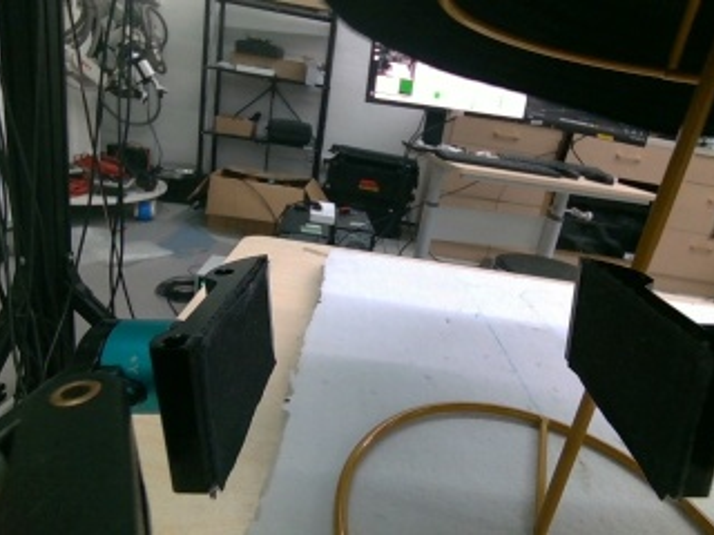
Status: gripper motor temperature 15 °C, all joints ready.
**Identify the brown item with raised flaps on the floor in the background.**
It is a cardboard box.

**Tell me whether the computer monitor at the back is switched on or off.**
The monitor is switched on.

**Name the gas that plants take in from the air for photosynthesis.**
Carbon dioxide

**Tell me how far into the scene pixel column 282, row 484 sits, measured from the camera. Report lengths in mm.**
196

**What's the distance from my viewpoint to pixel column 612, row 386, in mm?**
101

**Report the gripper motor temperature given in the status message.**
The gripper motor temperature is 15 °C.

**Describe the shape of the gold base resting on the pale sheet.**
A round ring

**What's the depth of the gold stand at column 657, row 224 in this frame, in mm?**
145

